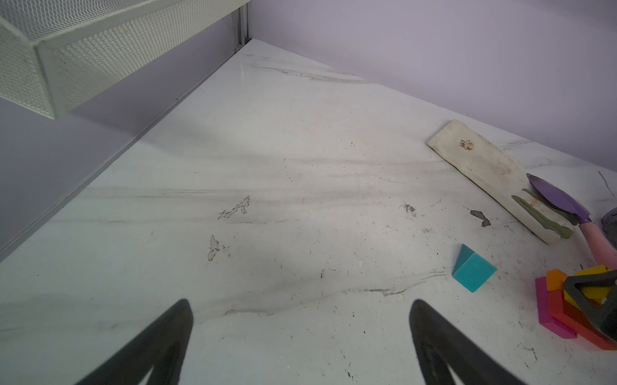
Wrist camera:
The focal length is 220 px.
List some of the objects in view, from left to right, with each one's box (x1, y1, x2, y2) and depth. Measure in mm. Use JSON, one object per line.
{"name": "beige cutting board", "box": [427, 120, 573, 244], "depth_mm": 396}
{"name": "teal triangular block", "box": [452, 244, 497, 292], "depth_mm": 274}
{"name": "magenta block", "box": [535, 277, 577, 339], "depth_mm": 264}
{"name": "orange block", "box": [546, 270, 568, 292], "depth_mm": 277}

